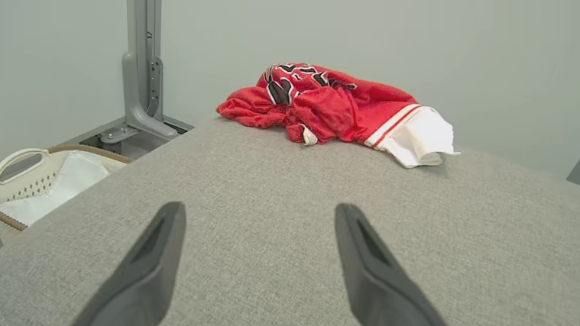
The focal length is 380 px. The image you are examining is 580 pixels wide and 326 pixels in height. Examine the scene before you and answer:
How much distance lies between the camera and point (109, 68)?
0.863 meters

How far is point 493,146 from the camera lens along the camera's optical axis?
776 millimetres

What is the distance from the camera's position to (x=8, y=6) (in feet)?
1.995

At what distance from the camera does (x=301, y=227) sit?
292 millimetres

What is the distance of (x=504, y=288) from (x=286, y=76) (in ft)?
0.987

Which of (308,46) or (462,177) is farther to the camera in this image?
(308,46)

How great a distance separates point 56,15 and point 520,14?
2.756ft

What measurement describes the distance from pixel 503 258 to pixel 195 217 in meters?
0.243

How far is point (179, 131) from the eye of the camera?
1.063 metres

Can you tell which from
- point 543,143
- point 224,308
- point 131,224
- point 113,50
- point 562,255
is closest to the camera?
point 224,308

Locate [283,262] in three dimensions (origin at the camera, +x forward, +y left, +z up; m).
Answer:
(0.259, 0.004, -0.070)

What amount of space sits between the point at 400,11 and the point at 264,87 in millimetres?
400

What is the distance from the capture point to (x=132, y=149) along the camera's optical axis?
1.000 meters

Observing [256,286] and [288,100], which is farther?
[288,100]

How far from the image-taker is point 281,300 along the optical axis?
234 millimetres

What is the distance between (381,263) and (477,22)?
2.460 feet

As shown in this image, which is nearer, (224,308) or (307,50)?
(224,308)

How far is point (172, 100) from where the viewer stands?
102.1 cm

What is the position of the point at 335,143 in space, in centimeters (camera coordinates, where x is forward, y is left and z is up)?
(42.9, -5.0, 2.1)

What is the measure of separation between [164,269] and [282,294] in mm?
173

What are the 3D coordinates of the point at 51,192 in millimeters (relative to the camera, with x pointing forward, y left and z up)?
(670, 460, -56)

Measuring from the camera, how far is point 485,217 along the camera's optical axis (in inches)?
13.72

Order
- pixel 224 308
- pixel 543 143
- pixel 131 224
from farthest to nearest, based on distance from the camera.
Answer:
1. pixel 543 143
2. pixel 131 224
3. pixel 224 308
